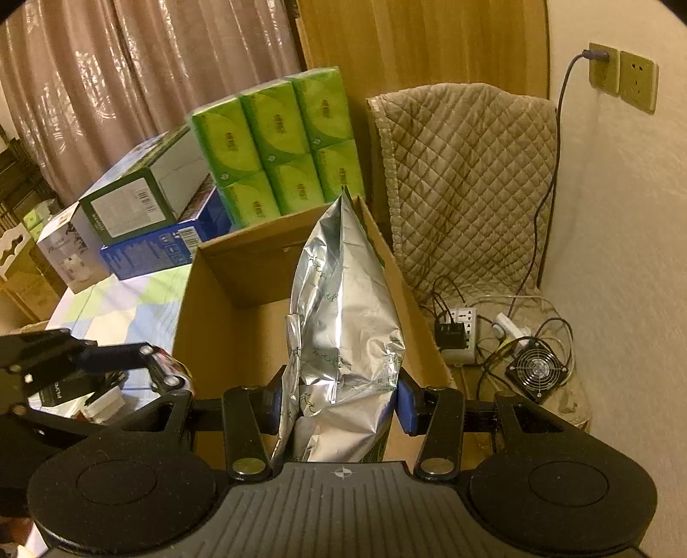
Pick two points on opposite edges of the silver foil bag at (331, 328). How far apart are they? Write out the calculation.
Actual size ≈ 5.1 cm
Edges: (287, 324), (401, 336)
Apparent size = √((401 − 287)² + (336 − 324)²) = 115 px
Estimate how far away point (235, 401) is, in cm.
8.5
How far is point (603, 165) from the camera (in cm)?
41.2
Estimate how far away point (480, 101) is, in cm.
49.4
